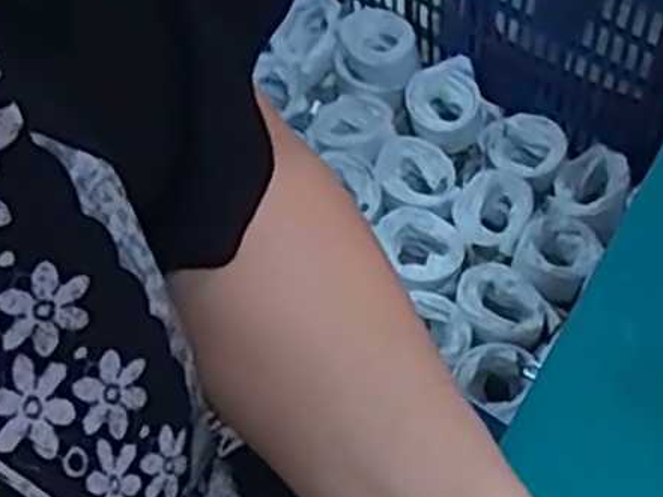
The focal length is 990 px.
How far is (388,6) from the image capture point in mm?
1287

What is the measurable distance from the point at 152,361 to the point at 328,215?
4.14 inches

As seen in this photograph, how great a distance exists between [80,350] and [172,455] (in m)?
0.061

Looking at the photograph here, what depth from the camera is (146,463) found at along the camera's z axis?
0.986 feet

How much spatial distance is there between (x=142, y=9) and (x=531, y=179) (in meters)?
0.975

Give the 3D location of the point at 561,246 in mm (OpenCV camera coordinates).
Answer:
(271, -2, 1145)

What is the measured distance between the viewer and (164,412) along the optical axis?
30.0 centimetres

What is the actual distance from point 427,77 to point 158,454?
1016mm

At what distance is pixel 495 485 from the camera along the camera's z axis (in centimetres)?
29.5

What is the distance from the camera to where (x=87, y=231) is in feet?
0.805

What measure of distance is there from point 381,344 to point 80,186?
13.1 centimetres

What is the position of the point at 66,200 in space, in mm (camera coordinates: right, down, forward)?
(-59, -11, 237)

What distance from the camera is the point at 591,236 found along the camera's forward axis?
113.0 cm

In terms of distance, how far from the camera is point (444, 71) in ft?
4.124

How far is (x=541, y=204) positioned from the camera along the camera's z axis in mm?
1160

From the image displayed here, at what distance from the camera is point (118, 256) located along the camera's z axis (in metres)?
0.257

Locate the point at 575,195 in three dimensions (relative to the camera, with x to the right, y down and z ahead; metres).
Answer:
(0.299, -0.065, 1.192)
